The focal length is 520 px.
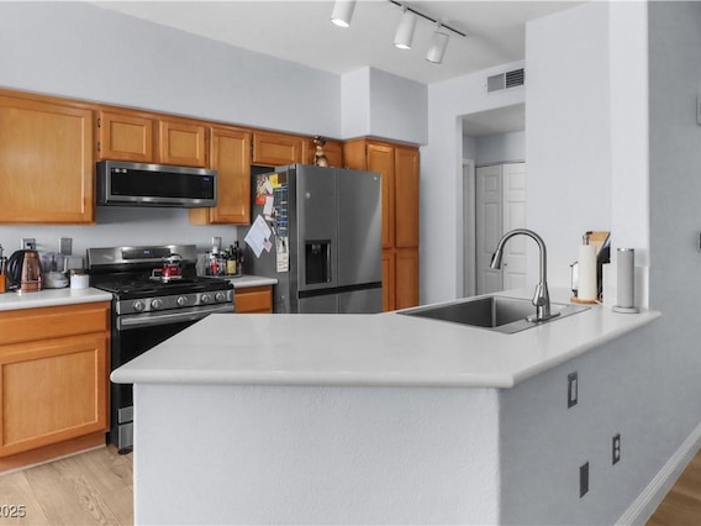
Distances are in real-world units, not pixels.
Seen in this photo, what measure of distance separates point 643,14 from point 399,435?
205cm

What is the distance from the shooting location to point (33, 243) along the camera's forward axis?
317cm

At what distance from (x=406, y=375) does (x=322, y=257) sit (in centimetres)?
268

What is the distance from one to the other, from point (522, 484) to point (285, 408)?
2.20 feet

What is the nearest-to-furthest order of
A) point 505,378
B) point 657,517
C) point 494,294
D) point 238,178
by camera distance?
point 505,378, point 657,517, point 494,294, point 238,178

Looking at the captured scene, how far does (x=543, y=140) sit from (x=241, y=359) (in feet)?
8.66

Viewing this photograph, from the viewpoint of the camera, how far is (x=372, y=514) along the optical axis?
4.41 feet

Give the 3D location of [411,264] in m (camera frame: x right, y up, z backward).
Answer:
(0.56, -0.02, -4.83)

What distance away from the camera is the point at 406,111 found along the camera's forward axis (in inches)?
181

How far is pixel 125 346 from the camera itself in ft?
9.73

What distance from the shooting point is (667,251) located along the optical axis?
2447 millimetres

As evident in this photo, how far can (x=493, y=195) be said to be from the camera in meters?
5.78

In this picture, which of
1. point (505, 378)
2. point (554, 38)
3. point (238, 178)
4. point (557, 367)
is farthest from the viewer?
point (238, 178)

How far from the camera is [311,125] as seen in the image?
425 centimetres

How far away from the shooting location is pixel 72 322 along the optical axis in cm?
280

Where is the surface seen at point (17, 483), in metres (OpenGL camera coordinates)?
(-1.65, -1.09, -2.59)

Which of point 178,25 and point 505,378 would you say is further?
point 178,25

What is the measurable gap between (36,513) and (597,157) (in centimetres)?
337

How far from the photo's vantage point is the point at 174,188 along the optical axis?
3.45 metres

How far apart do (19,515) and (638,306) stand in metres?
2.82

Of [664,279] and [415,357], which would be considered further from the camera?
[664,279]

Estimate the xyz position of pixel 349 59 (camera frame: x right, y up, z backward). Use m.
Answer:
(0.00, 1.58, -4.07)

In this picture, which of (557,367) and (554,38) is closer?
(557,367)
